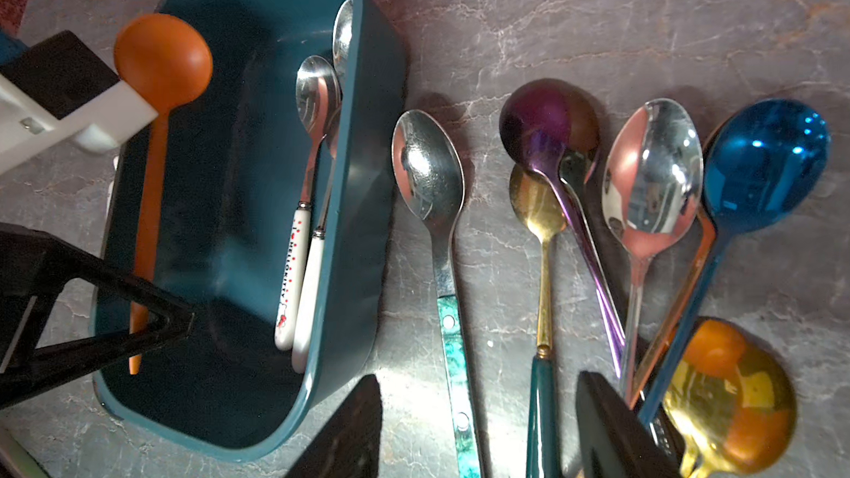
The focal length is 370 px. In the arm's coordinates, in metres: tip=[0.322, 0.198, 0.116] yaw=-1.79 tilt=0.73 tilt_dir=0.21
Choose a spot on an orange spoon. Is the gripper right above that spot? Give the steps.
Orange spoon: at (163, 59)
Spot straight below the gripper: (547, 333)
Offset right in the picture ≈ -0.195 m
Offset up in the picture ≈ 0.133 m
Picture right, in the arm's axes = (cos(yaw), sin(yaw)) = (cos(-1.79), sin(-1.79)) = (-0.217, -0.976)
Picture up, in the arm's axes = (-sin(yaw), cos(yaw)) = (0.976, -0.217)
Move = offset right * picture right + offset up * picture up = -0.195 * (-0.217, -0.976) + 0.133 * (0.976, -0.217) = (0.172, 0.161) m
Goal = tip + move = (0.322, 0.198) + (0.172, 0.161) = (0.494, 0.359) m
Length of the move = sqrt(0.172^2 + 0.161^2) = 0.236 m
Lined up (within 0.02 m)? 0.236 >= 0.02, so no
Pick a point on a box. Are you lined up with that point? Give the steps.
Box: at (367, 207)
Spot straight below the gripper: (547, 333)
Offset right in the picture ≈ -0.089 m
Offset up in the picture ≈ 0.058 m
Picture right, in the arm's axes = (cos(yaw), sin(yaw)) = (cos(-1.79), sin(-1.79)) = (-0.217, -0.976)
Picture up, in the arm's axes = (-sin(yaw), cos(yaw)) = (0.976, -0.217)
Move = offset right * picture right + offset up * picture up = -0.089 * (-0.217, -0.976) + 0.058 * (0.976, -0.217) = (0.076, 0.074) m
Goal = tip + move = (0.322, 0.198) + (0.076, 0.074) = (0.398, 0.272) m
Length of the move = sqrt(0.076^2 + 0.074^2) = 0.106 m
Lined up (within 0.02 m)? 0.106 >= 0.02, so no
